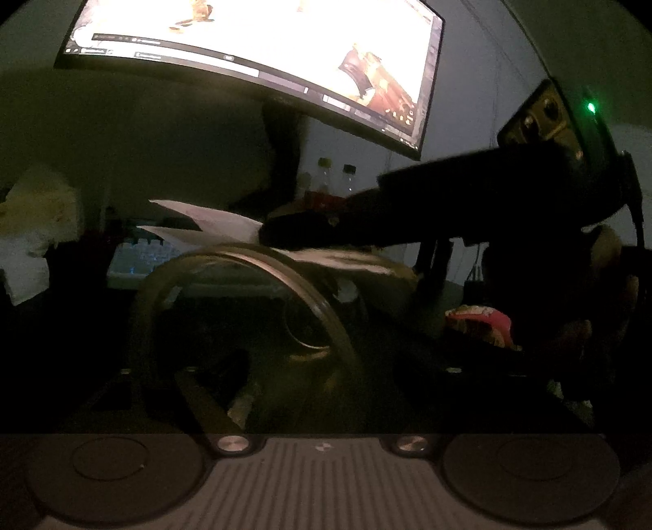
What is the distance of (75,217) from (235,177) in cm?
33.9

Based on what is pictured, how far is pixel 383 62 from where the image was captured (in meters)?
0.399

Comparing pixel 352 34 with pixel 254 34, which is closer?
pixel 254 34

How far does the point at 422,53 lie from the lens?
42.7 centimetres

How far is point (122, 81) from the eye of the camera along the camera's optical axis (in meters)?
0.388

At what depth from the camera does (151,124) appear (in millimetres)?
454

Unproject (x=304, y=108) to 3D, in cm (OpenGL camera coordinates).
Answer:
(-2.4, 23.5, -36.6)

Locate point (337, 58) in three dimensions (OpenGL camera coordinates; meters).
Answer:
(0.023, 0.326, -0.357)

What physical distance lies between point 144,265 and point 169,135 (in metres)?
0.327

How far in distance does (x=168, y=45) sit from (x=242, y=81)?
0.110 m

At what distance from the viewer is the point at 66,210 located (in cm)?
30.0

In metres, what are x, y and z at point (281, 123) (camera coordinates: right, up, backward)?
(-0.075, 0.296, -0.514)

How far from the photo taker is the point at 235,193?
591 mm

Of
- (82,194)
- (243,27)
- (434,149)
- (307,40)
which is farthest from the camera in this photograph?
(434,149)

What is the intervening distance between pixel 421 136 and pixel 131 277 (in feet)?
1.691

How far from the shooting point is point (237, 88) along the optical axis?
1.023 ft

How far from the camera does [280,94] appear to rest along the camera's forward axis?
13.37 inches

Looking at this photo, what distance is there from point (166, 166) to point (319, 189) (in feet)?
1.118

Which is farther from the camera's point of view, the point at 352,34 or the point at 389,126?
the point at 389,126

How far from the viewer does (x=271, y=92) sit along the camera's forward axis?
0.333 meters

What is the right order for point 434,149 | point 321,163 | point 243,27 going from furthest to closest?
point 434,149 → point 321,163 → point 243,27

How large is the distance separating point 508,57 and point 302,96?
1.375 m

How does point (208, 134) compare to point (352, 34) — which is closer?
point (352, 34)
